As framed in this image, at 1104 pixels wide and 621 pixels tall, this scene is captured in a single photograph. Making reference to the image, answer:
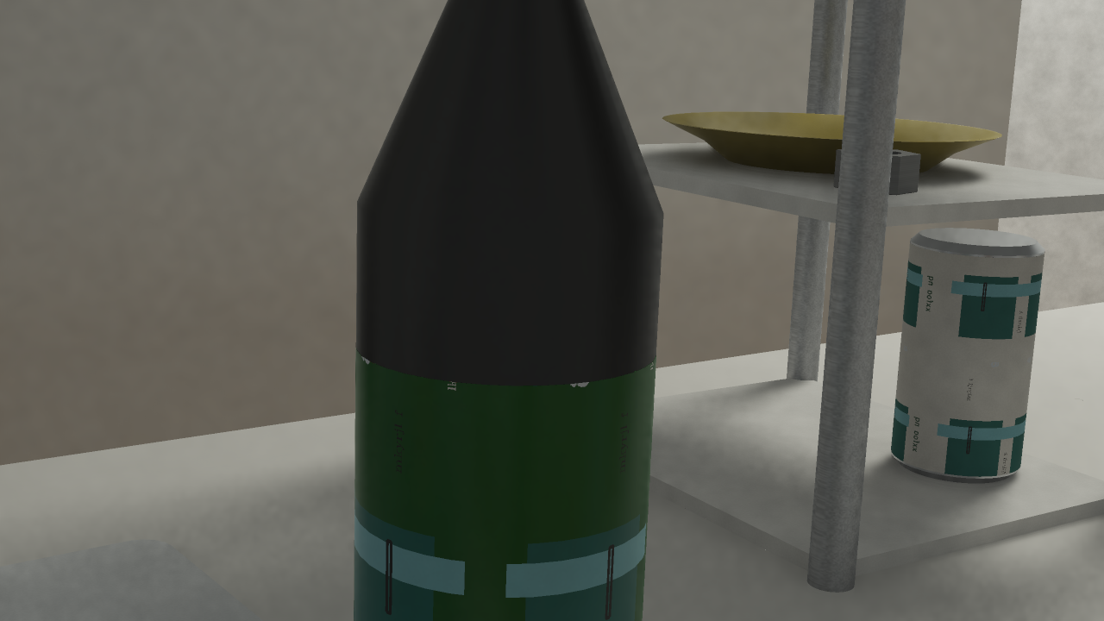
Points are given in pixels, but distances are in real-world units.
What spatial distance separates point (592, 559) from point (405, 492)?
0.047 meters

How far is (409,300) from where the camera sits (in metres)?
0.322

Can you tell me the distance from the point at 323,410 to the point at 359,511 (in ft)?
2.385

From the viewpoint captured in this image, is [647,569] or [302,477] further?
[302,477]

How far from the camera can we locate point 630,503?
343mm

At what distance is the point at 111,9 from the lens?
0.917 metres

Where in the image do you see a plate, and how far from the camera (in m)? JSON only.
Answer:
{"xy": [816, 149], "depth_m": 0.666}

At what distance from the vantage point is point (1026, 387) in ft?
2.330

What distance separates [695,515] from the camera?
0.674m

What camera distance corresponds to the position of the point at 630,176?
329 mm

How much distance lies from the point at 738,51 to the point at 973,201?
0.657 meters

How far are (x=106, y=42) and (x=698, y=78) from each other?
0.513 meters

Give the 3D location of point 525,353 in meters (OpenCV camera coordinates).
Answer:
(-0.006, 0.010, 0.318)

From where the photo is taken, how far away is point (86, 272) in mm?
941

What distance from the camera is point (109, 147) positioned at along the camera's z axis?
3.064 ft

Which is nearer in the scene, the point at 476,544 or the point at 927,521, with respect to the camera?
the point at 476,544

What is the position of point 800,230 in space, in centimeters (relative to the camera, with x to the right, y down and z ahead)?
(15.7, -5.0, 88.5)

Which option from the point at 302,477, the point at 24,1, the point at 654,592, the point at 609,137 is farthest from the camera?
the point at 24,1
